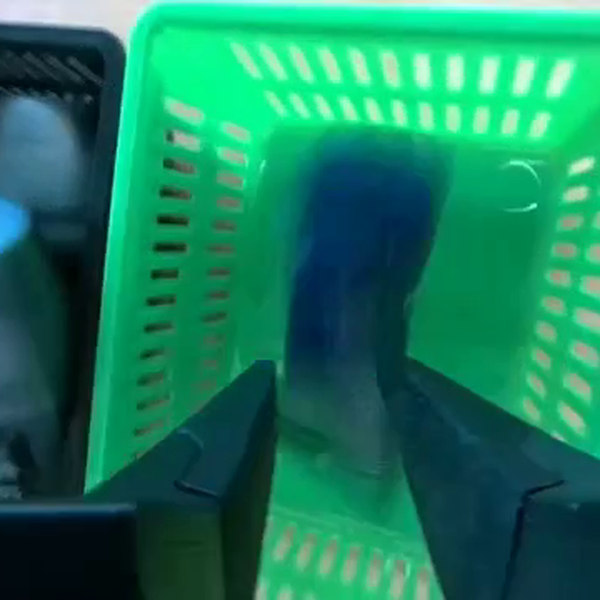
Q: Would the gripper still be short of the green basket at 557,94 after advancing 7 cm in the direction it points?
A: No.
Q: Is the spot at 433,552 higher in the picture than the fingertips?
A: No.
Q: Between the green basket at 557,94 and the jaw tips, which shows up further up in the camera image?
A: The green basket at 557,94.
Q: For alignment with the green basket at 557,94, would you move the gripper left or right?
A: Right.
